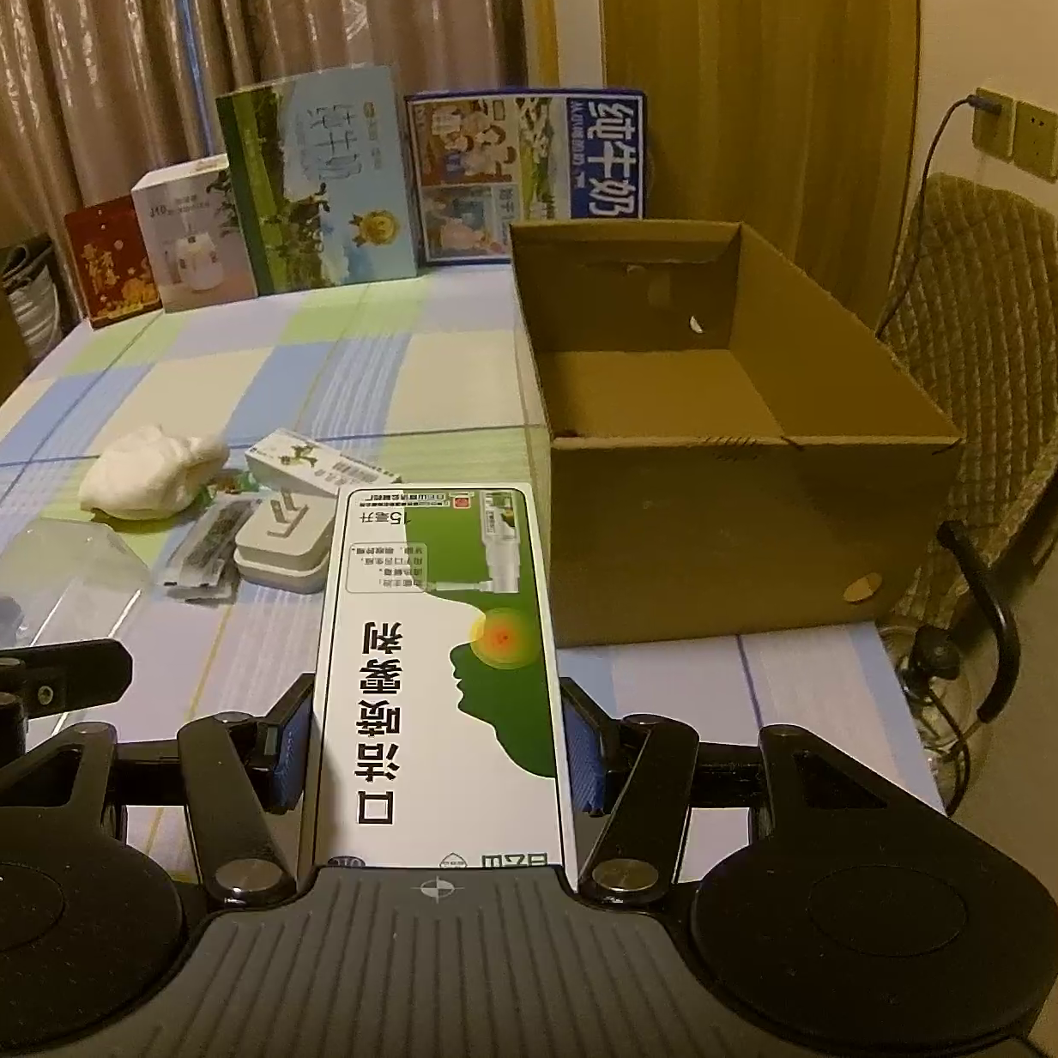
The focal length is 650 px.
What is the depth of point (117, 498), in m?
0.43
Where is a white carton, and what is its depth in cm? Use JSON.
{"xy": [439, 742], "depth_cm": 11.8}
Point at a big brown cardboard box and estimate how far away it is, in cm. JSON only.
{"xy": [754, 471], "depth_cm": 25.1}
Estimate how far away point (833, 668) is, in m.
0.30
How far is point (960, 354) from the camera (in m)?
0.59
